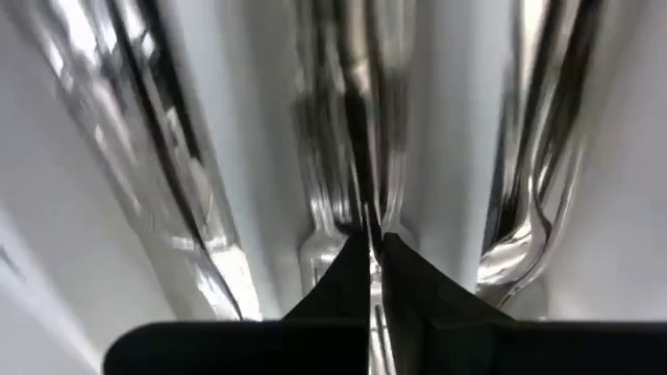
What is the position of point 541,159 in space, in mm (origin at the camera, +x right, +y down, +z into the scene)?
(62, -9, 101)

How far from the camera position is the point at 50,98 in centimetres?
9.1

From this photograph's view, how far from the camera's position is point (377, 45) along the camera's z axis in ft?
0.267

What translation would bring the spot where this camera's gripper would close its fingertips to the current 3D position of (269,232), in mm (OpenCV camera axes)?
(-33, -4, 5)

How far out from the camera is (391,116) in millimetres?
92

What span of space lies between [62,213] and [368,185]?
0.103 meters

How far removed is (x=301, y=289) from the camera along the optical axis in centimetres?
12.8

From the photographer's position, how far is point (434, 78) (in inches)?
3.36

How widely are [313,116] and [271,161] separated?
0.063 feet

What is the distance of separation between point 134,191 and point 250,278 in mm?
50

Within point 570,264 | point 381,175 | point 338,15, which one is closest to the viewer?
point 338,15

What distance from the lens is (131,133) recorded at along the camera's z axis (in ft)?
0.319

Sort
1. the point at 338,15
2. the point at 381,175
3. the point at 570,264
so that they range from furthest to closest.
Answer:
the point at 570,264 → the point at 381,175 → the point at 338,15

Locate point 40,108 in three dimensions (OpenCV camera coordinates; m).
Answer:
(-0.081, -0.022, 0.092)

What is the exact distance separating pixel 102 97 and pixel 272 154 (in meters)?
0.048

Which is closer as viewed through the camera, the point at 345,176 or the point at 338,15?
the point at 338,15

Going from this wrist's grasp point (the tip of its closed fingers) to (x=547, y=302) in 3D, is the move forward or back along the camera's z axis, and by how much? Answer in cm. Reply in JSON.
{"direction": "forward", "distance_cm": 2.6}

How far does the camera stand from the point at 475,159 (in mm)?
98

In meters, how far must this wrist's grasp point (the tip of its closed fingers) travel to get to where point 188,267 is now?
0.069

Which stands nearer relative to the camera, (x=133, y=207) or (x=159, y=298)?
(x=133, y=207)

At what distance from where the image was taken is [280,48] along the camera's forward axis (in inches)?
3.23

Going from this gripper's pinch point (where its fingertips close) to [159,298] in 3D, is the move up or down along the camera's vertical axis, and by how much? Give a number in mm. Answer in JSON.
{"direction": "down", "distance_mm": 27}

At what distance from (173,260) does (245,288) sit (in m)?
0.029

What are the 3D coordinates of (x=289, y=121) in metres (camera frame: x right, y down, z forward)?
(-0.013, -0.019, 0.093)

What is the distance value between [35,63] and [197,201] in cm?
5.4

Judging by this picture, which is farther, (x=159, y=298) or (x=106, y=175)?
(x=159, y=298)

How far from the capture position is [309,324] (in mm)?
34
